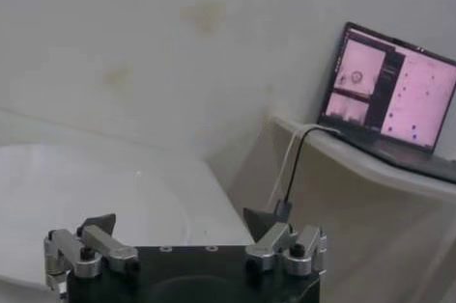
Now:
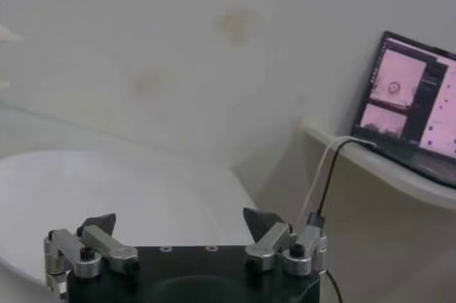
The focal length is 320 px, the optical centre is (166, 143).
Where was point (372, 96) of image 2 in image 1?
[336, 84]
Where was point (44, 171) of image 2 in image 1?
[9, 166]
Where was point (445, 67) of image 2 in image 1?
[403, 56]
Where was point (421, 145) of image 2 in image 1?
[382, 131]
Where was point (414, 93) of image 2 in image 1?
[376, 81]
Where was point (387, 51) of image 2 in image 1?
[349, 41]
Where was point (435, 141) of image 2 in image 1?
[395, 127]
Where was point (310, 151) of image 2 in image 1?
[279, 140]
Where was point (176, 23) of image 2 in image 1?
[144, 15]
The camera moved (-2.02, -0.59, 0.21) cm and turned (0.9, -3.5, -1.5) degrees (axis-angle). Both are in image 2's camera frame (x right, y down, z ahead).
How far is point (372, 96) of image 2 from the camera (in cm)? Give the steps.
In image 1: (336, 84)
Lens distortion: small
Corrected for the turn = (336, 84) rotated by (-0.9, 3.5, 1.5) degrees = (363, 92)
Disparity in x = 363 − 372 = -9 px, too small to triangulate
Depth by eye ≈ 73.8 cm
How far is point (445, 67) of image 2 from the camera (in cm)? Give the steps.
In image 1: (403, 56)
Lens distortion: small
Corrected for the turn = (403, 56) rotated by (-0.9, 3.5, 1.5) degrees = (436, 64)
Disparity in x = 436 − 445 = -9 px, too small to triangulate
Depth by eye ≈ 74.5 cm
